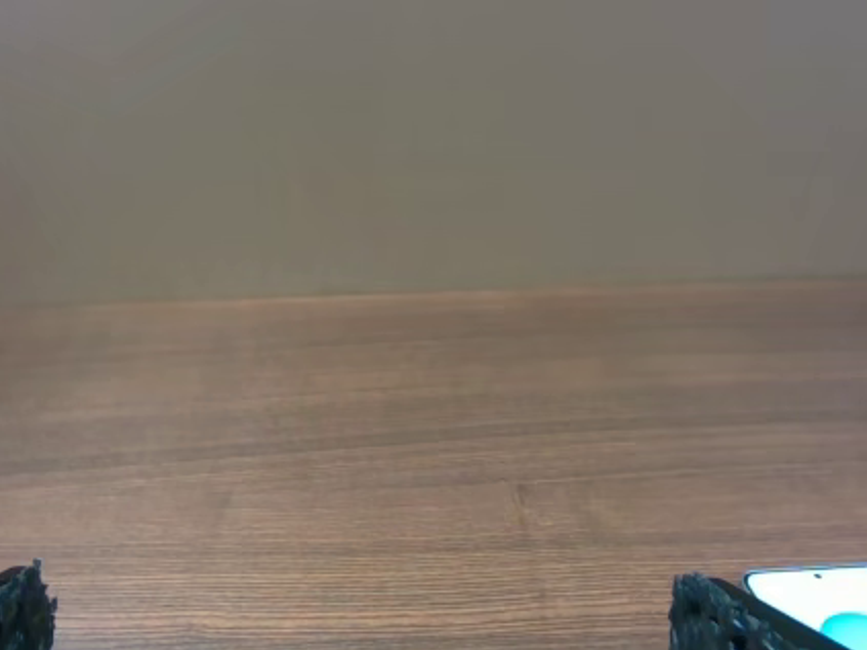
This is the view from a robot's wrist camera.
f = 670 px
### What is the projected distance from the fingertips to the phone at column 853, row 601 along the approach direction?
0.146 m

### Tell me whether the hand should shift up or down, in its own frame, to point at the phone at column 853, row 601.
Down

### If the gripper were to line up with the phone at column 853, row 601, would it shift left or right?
Right

